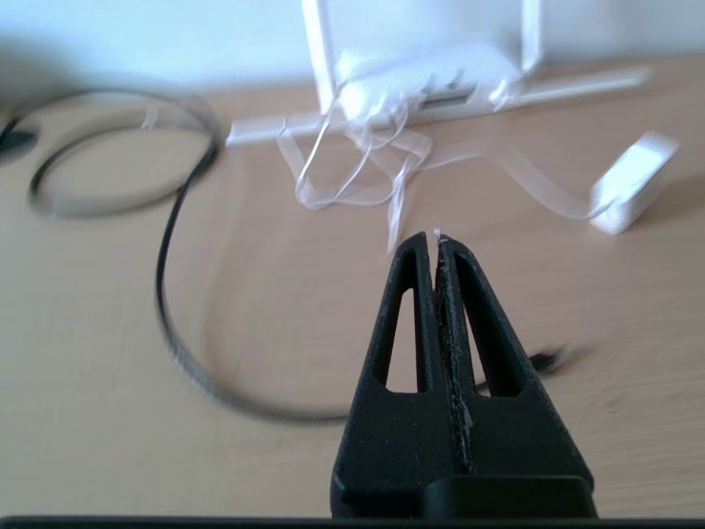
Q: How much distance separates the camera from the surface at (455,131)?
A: ~51.8 cm.
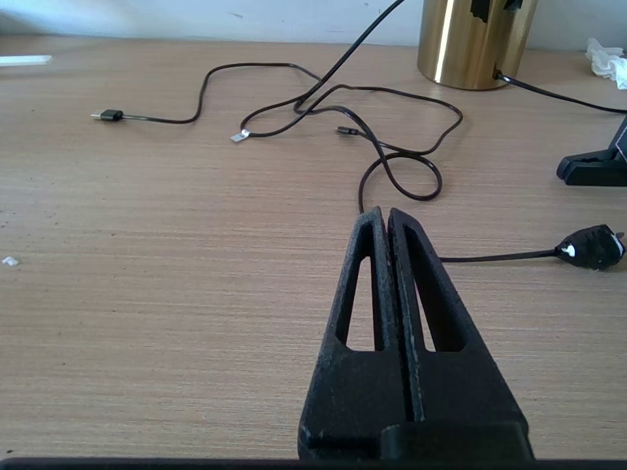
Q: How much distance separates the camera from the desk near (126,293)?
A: ~29.8 cm.
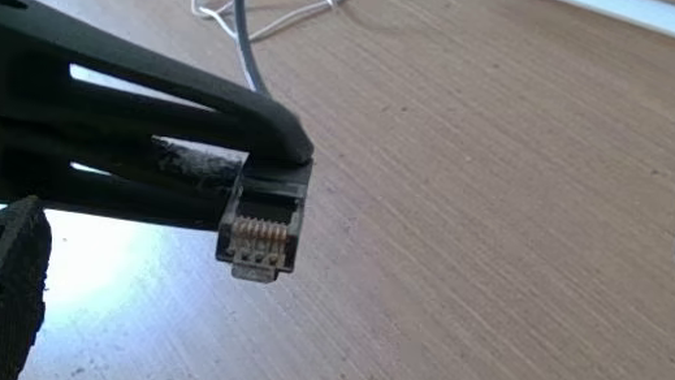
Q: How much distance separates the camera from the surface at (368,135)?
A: ~48.6 cm.
